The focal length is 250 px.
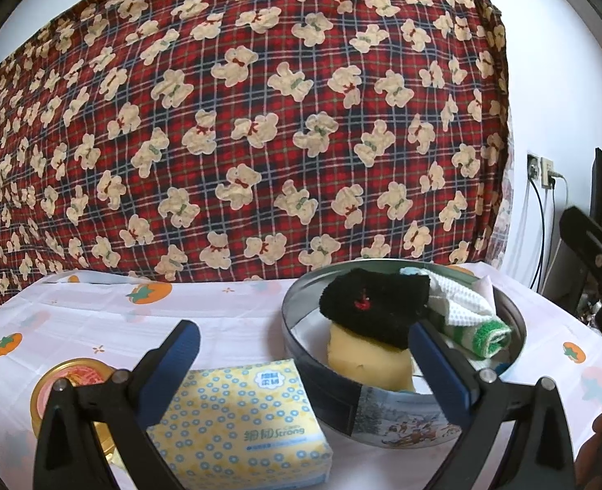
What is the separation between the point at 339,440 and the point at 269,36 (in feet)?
1.746

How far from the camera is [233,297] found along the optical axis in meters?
0.398

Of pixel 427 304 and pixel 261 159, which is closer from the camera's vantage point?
pixel 427 304

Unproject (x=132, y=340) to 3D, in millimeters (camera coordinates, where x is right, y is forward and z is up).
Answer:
(-226, 265, -126)

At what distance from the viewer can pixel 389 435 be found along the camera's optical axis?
13.2cm

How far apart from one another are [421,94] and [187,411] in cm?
54.9

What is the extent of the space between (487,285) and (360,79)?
1.195ft

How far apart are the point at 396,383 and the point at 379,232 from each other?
1.096 ft

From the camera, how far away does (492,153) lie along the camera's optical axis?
0.411m

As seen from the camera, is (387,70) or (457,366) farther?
(387,70)

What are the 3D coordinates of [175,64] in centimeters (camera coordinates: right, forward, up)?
(-21.2, 30.3, 30.6)

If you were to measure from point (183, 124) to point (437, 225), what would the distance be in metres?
0.520

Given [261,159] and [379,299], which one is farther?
[261,159]

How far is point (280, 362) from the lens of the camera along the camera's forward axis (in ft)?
0.578

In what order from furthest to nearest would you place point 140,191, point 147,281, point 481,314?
point 147,281, point 140,191, point 481,314

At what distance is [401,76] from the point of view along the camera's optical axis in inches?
13.93

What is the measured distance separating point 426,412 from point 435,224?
436 millimetres

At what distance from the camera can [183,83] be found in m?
0.320

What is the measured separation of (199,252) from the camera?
422mm

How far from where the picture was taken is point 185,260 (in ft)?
1.393

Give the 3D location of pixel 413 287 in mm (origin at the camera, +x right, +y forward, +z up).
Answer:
(106, 220, -40)

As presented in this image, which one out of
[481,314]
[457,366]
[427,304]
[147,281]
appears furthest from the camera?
[147,281]

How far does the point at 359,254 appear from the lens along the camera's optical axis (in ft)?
1.552
